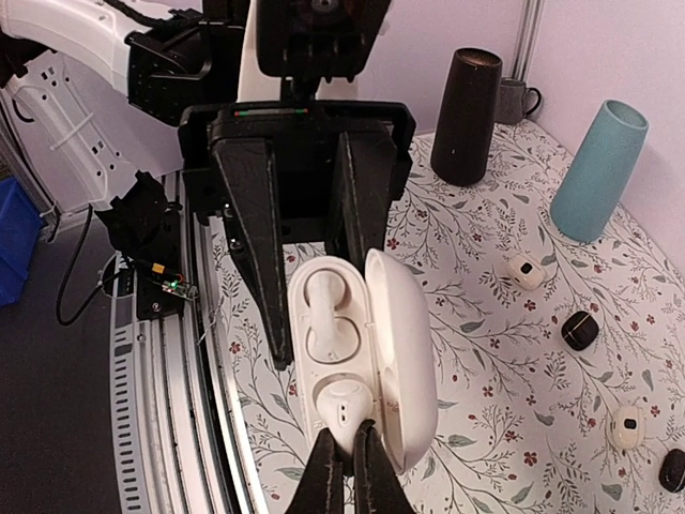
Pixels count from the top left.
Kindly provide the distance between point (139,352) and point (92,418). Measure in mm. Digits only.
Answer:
110
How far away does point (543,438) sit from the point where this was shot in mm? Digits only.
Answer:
327
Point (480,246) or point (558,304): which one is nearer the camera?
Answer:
point (558,304)
